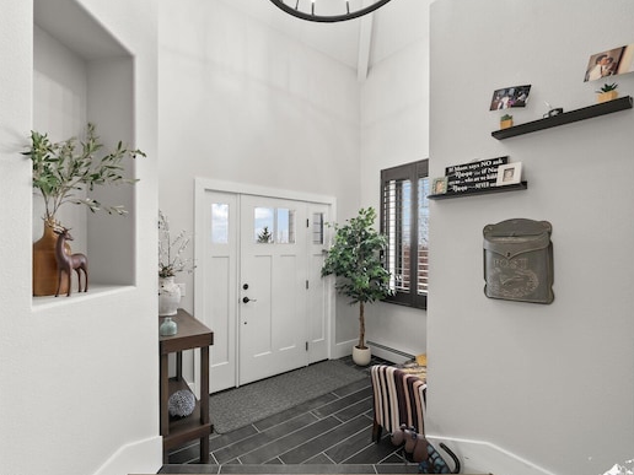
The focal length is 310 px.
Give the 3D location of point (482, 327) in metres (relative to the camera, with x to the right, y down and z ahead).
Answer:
(0.84, 0.47, 1.69)

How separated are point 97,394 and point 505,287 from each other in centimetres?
192

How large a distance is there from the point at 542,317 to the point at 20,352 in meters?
2.04

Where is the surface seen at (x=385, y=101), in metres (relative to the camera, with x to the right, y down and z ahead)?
(0.89, -1.84, 4.37)

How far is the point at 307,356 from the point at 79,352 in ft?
10.3

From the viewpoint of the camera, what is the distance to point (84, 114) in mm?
1614

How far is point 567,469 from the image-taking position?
141 cm

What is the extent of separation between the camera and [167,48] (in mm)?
2839

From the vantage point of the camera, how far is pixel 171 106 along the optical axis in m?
2.87

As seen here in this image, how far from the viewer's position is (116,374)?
1362 millimetres

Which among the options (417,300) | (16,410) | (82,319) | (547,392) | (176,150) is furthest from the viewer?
(417,300)

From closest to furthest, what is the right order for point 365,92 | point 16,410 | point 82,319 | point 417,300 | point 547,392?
point 16,410
point 82,319
point 547,392
point 417,300
point 365,92

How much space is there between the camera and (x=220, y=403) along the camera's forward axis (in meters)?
2.93

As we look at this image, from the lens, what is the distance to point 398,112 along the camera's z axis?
13.8ft

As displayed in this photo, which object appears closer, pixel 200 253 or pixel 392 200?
pixel 200 253

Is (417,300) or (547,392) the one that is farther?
(417,300)

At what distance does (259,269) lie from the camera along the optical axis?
11.7 feet

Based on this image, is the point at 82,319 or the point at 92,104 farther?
the point at 92,104

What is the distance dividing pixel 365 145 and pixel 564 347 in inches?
145

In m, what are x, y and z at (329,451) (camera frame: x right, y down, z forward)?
(0.09, 1.64, 2.35)

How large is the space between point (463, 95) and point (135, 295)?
2074mm

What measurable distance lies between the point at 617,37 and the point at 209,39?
315cm

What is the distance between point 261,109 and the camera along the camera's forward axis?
3588mm
